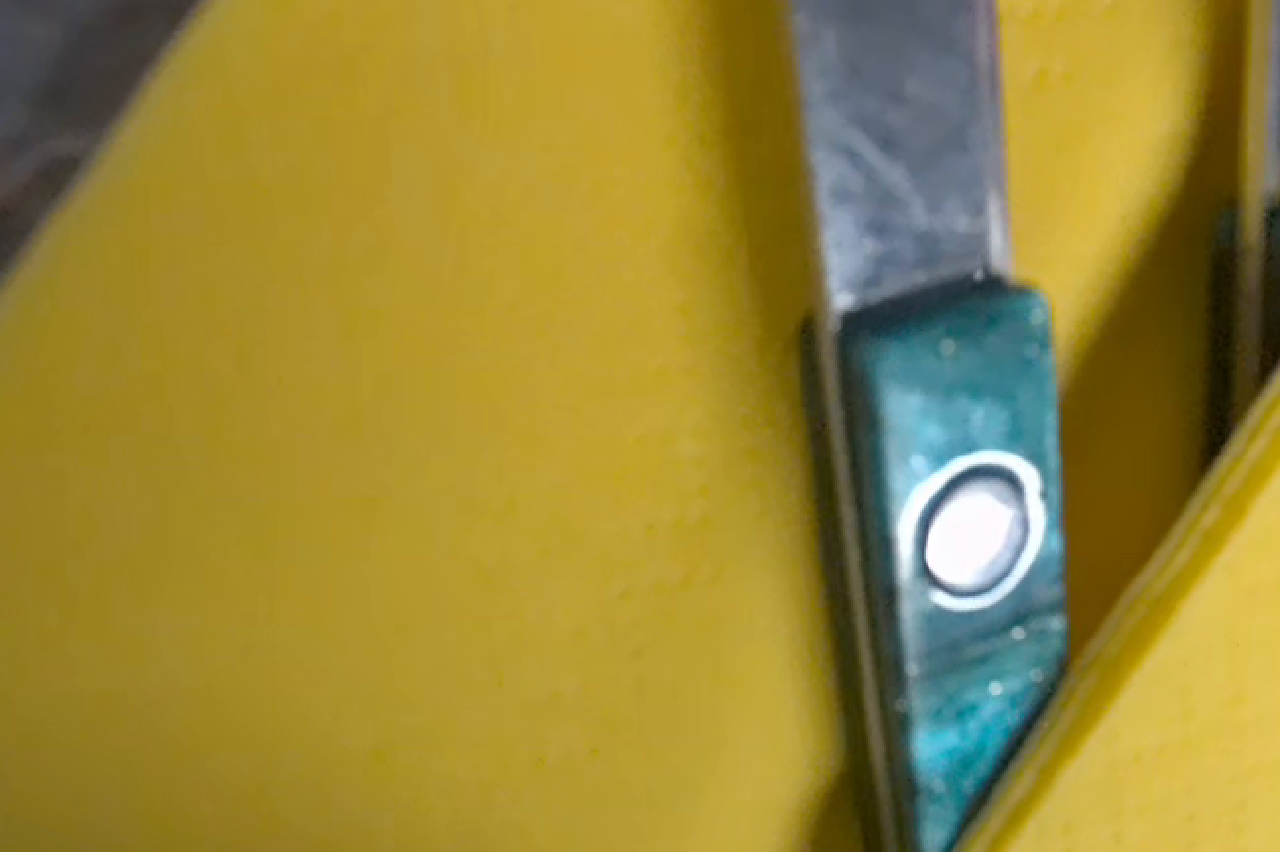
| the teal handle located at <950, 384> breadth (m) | 0.013 |
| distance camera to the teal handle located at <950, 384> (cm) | 7.1 |
